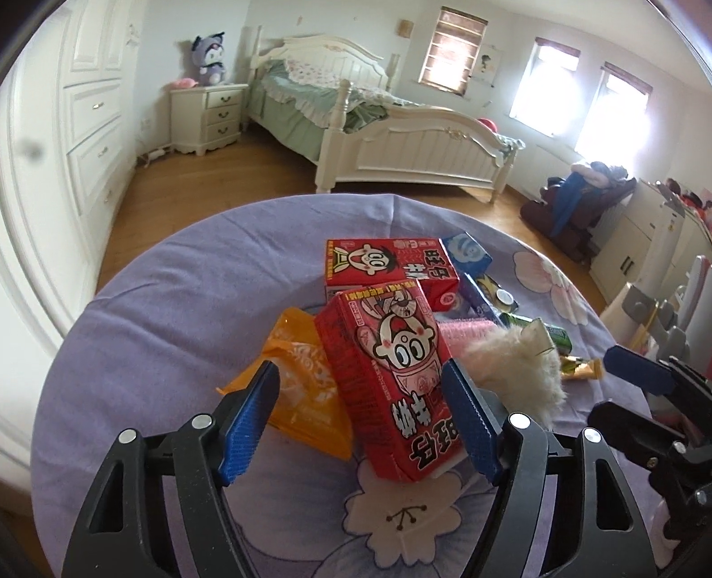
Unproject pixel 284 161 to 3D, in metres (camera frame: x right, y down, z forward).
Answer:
(-0.534, -0.965, 1.888)

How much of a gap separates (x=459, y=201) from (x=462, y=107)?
206.5 cm

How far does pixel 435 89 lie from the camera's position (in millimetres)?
2944

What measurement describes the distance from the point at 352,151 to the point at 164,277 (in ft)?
4.490

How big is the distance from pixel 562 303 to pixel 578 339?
51 millimetres

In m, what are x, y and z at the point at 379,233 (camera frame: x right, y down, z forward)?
(0.023, -0.055, 0.270)

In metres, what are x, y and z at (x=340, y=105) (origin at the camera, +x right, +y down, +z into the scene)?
(-0.070, -0.860, 1.091)

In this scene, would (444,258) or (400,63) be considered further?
(400,63)

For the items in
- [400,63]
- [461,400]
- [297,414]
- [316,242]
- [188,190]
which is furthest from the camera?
[400,63]

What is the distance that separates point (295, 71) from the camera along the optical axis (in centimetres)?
211.7

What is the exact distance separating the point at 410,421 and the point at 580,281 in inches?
93.99

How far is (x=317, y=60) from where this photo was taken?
2.280 metres

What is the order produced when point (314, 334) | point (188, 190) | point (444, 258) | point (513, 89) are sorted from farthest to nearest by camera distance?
point (513, 89)
point (188, 190)
point (444, 258)
point (314, 334)

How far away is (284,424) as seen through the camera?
0.352 feet

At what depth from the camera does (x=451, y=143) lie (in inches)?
63.95

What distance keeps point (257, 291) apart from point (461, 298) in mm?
155

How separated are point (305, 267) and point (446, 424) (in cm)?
15.3

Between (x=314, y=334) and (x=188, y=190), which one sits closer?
(x=314, y=334)

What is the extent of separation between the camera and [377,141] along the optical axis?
1.350 meters

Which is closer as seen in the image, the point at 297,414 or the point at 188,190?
the point at 297,414

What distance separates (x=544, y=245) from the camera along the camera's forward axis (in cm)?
194.6

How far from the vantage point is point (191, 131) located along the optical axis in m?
1.703

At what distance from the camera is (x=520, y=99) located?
96.61 inches
